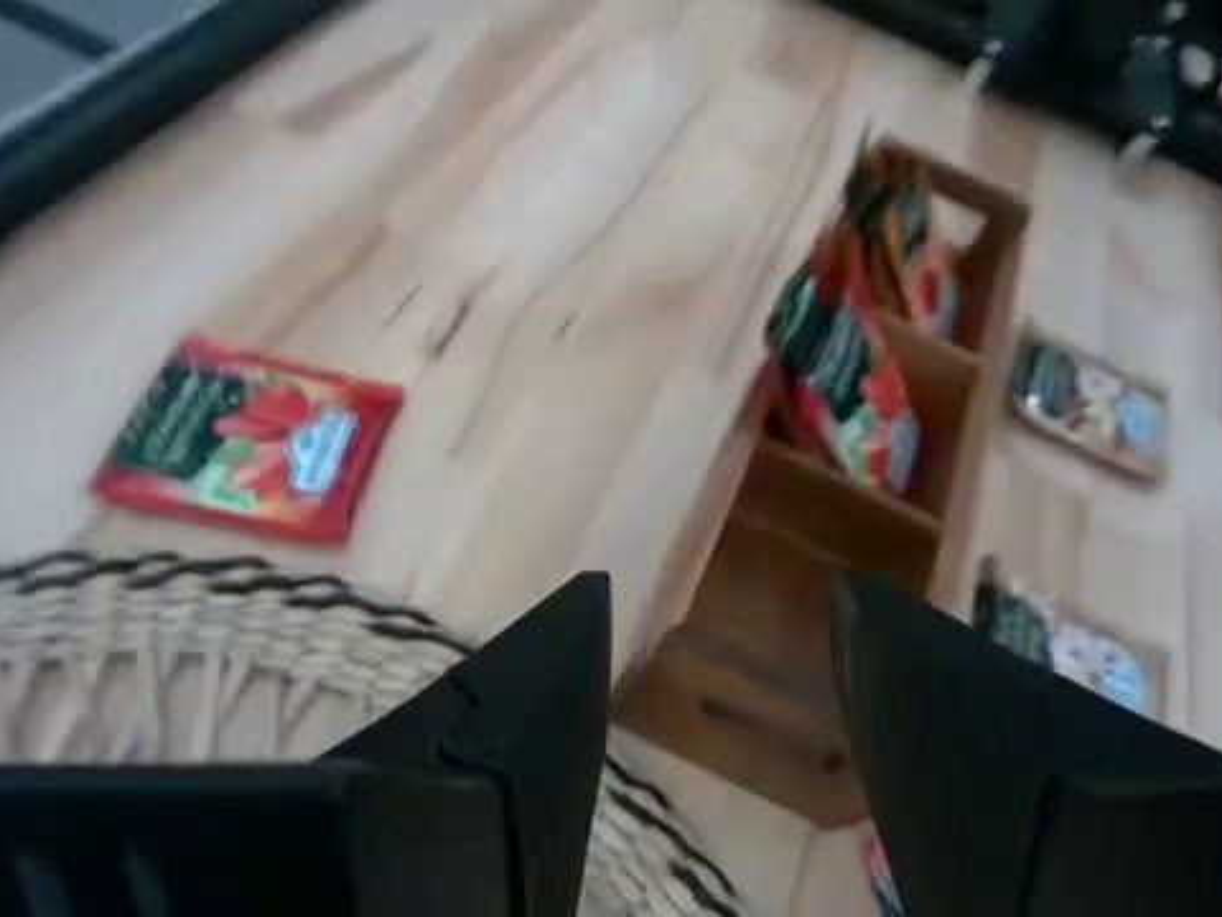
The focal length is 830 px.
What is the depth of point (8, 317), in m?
0.267
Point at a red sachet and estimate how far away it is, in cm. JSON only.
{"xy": [248, 444], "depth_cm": 25.8}
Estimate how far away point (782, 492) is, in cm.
26.1
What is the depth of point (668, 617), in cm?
20.6
